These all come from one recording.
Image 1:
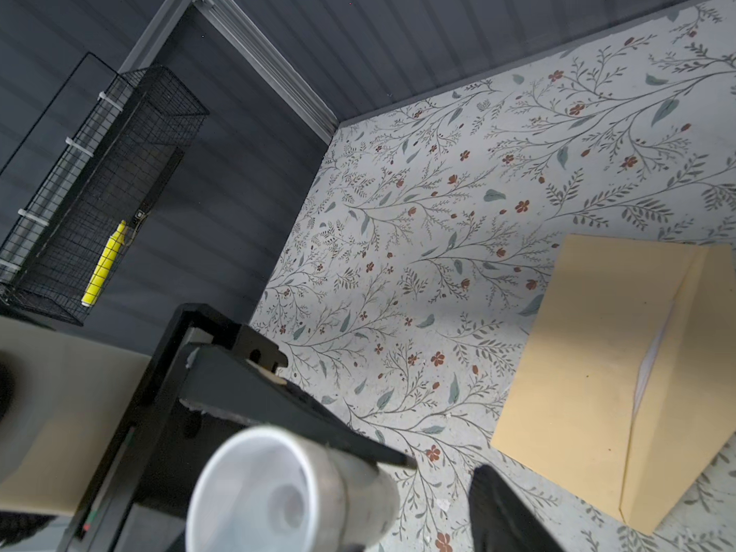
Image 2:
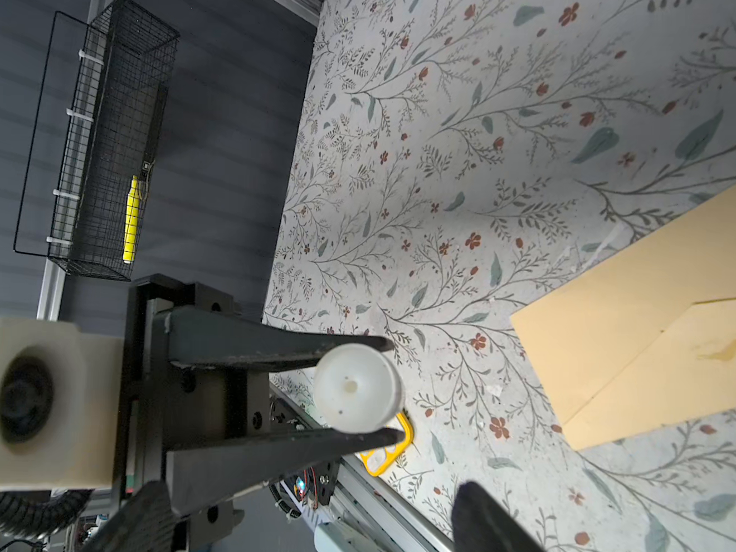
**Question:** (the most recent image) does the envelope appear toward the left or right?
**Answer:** Right

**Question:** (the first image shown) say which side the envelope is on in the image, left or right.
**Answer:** Right

